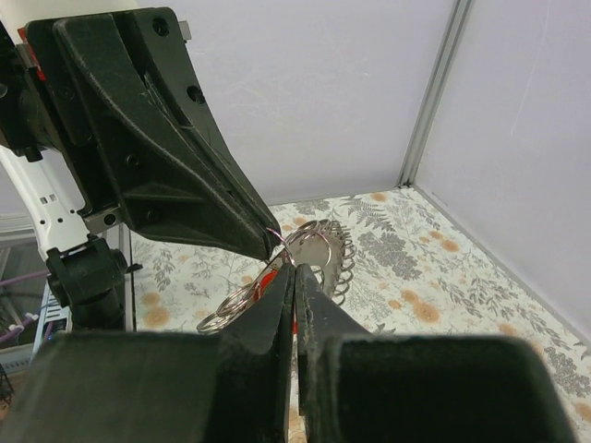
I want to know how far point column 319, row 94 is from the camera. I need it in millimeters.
Depth: 781 millimeters.

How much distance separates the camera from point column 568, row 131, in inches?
Depth: 24.2 inches.

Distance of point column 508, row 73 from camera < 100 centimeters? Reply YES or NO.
YES

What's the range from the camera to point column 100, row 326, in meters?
0.518 meters.

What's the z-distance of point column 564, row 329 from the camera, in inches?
Roughly 24.8 inches.

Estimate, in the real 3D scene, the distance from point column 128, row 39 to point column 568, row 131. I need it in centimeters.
The distance is about 71.0 centimeters.

